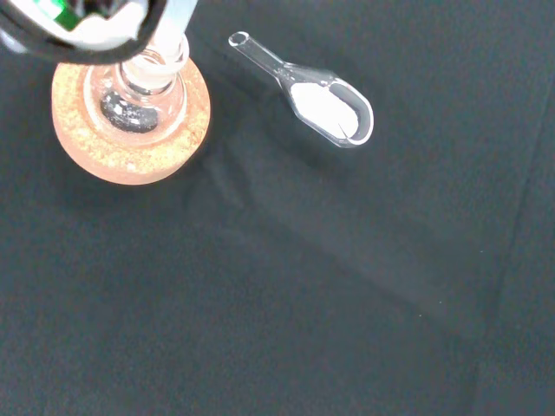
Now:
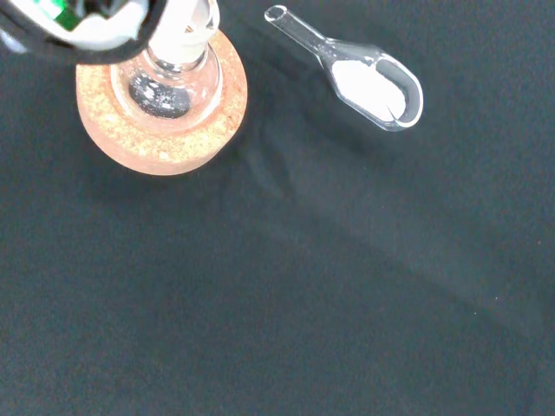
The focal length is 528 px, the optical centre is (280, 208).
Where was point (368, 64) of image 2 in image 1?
[323, 87]
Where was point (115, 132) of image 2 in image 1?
[86, 145]
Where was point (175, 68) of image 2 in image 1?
[145, 91]
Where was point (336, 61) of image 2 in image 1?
[294, 84]
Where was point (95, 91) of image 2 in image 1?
[69, 107]
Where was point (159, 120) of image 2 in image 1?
[128, 135]
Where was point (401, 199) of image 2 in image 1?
[354, 210]
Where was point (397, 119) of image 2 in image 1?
[349, 137]
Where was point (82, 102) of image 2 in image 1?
[57, 117]
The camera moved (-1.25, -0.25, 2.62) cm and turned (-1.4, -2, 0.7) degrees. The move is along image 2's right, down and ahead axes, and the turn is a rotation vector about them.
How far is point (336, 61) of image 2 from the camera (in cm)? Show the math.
Match in image 1: (294, 84)
Lens distortion: small
Without the rotation = (294, 84) rotated by (1.4, 2, -0.7) degrees = (311, 70)
Parallax in x = 311 - 336 = -25 px
Pixels from centre = 311 - 280 = 31 px
Depth = (focal length * move right - pixels from centre * move ahead) / parallax = (528 * (-1.25) - 31 * 2.62) / (-25) = (-660 - 81.22) / (-25) = -741.22 / (-25) = 29.6 cm
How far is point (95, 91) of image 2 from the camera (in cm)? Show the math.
Match in image 1: (69, 107)
Lens distortion: small
Without the rotation = (69, 107) rotated by (1.4, 2, -0.7) degrees = (88, 97)
Parallax in x = 88 - 95 = -7 px, too small to triangulate
Estimated depth ~ 23.7 cm
